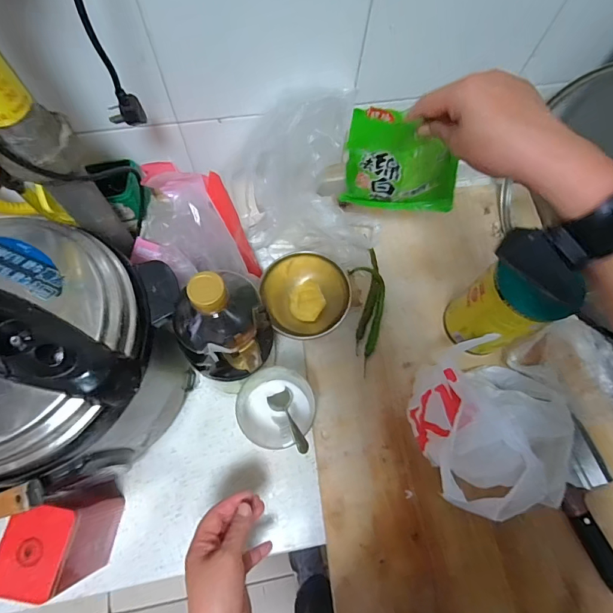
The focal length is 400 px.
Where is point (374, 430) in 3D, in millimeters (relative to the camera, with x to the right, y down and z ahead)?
(99, 179, 577)

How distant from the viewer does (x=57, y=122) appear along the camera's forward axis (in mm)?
403

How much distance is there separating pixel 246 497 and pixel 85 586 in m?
0.272

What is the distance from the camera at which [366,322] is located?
2.044 feet

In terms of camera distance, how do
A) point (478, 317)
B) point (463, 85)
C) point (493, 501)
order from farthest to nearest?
point (478, 317) > point (493, 501) > point (463, 85)

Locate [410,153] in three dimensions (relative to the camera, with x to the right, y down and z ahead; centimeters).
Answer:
(11.2, -16.4, 41.8)

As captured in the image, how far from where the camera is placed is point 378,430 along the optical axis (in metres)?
0.578

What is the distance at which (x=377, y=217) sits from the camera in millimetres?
677

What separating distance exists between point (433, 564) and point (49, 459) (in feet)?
1.543

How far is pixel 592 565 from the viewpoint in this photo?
1.738ft

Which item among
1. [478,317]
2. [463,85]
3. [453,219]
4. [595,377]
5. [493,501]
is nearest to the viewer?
[463,85]

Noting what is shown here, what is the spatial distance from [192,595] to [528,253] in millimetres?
422

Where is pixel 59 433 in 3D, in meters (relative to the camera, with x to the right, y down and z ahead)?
(-0.223, 0.115, 0.361)

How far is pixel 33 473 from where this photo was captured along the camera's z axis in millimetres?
368

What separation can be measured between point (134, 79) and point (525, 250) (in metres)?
0.473

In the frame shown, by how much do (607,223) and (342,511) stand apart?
0.456 metres

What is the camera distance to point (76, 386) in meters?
0.343

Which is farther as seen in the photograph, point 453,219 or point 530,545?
point 453,219

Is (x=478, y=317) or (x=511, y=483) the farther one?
(x=478, y=317)

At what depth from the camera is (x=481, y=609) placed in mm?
508

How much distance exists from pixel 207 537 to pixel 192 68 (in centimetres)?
53.6

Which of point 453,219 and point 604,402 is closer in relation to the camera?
point 604,402

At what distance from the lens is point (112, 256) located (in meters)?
0.424
